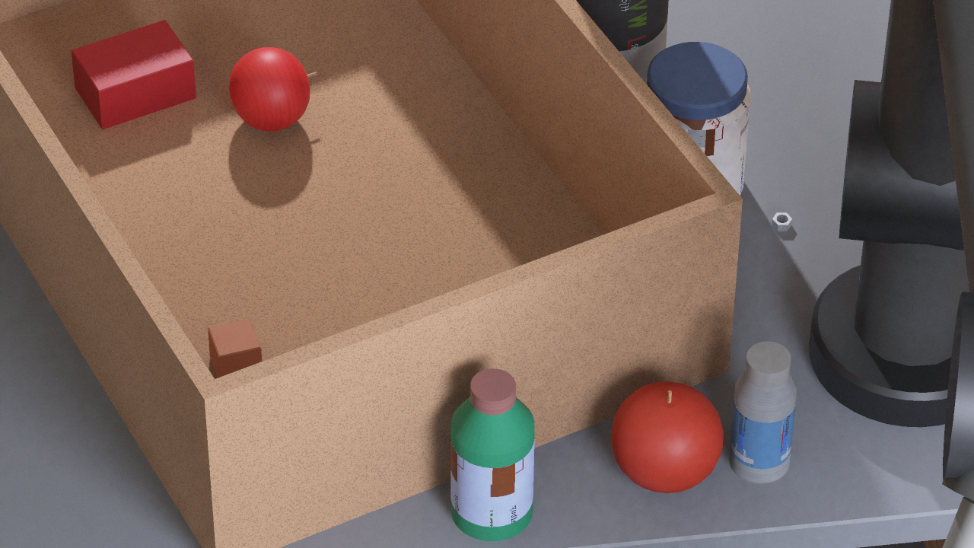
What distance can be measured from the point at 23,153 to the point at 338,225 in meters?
0.26

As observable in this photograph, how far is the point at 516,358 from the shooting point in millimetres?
2370

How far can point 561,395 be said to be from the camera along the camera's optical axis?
7.940 feet

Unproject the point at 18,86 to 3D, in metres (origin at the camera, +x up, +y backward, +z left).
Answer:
(0.131, -2.452, 0.327)

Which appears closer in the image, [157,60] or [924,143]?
[924,143]

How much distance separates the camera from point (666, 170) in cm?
244.3

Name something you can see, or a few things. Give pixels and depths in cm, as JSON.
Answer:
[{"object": "block", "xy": [233, 347], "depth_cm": 246.4}, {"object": "bottle", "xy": [763, 415], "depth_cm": 237.3}]

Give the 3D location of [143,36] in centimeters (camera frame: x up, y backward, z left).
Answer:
(18.2, -268.3, 26.2)

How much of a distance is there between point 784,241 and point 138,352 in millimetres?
516

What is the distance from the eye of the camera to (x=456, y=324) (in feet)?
7.60

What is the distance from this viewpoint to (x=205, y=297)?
2.54 m

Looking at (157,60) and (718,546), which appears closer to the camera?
(718,546)

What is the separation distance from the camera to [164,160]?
104.07 inches

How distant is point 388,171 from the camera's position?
2.64 m

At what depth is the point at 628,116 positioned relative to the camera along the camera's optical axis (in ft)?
8.11

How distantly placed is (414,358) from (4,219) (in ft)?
1.38

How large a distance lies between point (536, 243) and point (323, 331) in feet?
0.59

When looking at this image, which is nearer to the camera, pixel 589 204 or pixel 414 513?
pixel 414 513
